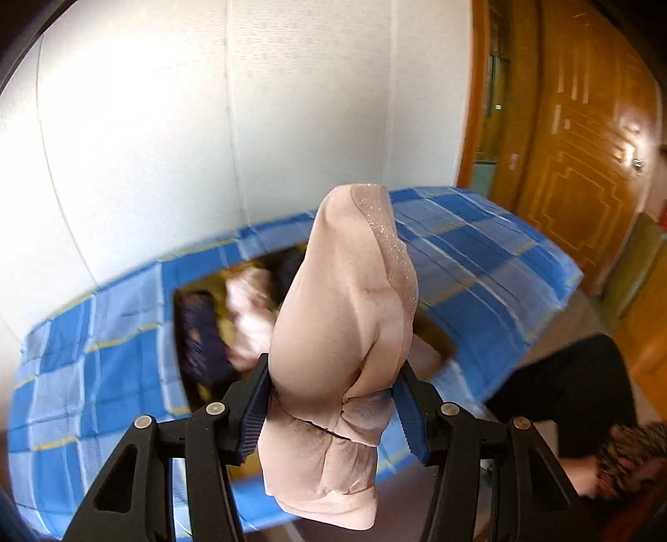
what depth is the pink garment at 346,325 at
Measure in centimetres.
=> 8.8
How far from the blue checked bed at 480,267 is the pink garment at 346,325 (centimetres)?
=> 46.3
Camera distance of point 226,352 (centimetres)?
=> 27.4
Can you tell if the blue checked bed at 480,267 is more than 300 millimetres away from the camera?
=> Yes.
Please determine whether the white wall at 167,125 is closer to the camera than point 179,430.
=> No.
